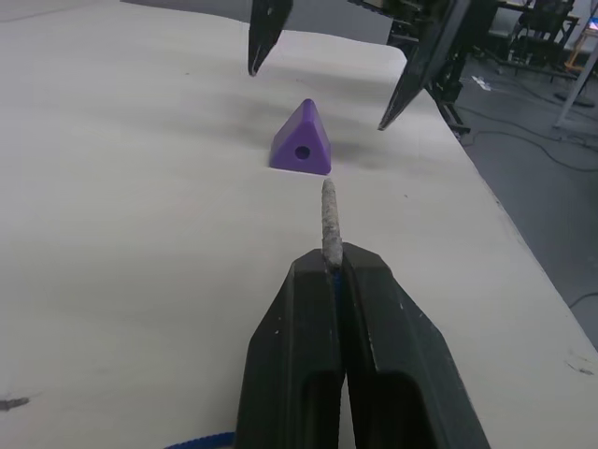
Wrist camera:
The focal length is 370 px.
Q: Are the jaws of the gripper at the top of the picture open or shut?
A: They are open.
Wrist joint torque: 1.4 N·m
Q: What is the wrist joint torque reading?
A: The wrist joint torque is 1.4 N·m.
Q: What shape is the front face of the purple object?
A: It is roughly triangular.
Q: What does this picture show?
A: A dark gripper points across a pale tabletop toward a small purple block, with another dark gripper open near the block and a cluttered floor in the background.
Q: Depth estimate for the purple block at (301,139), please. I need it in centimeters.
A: 18.0
